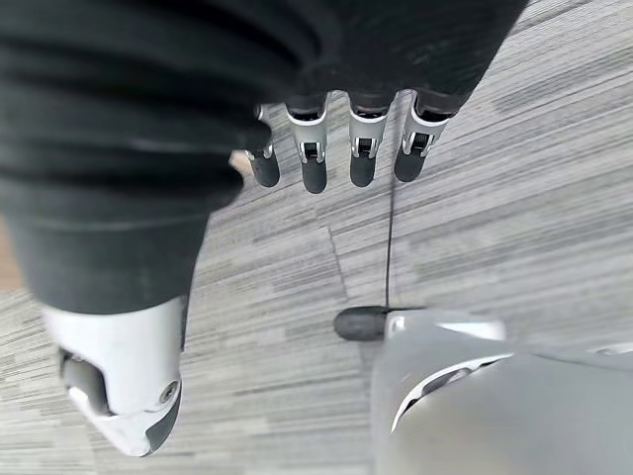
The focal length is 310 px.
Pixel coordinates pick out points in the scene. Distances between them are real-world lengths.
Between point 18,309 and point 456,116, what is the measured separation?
4.626ft

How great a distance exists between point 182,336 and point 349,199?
0.570 meters

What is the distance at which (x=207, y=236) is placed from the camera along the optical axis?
0.758 meters

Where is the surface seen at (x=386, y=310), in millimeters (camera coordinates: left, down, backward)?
(-164, 111, -602)

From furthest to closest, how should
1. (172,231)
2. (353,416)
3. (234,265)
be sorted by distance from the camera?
(234,265) → (353,416) → (172,231)

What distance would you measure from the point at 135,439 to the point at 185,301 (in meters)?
0.066

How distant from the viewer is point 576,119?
0.495 meters

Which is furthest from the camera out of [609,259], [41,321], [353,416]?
[41,321]

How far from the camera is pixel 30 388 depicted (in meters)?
1.041

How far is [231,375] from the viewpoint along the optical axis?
2.411ft

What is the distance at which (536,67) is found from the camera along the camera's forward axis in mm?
513

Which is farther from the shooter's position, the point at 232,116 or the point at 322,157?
the point at 322,157

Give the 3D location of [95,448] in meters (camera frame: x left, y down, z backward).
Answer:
(0.607, 0.577, -0.918)

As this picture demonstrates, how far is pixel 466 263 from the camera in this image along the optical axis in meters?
0.554

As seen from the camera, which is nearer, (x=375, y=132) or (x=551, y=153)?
(x=375, y=132)

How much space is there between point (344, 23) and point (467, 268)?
57.4 centimetres

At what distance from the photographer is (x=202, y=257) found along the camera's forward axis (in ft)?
2.510

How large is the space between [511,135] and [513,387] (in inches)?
19.38

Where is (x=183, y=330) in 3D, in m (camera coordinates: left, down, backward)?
(0.033, 0.021, -0.086)

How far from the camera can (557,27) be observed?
50.1 centimetres

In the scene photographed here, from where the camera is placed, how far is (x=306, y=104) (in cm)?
13.4

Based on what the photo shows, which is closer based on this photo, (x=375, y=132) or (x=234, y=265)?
(x=375, y=132)

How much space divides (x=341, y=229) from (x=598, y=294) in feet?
1.401
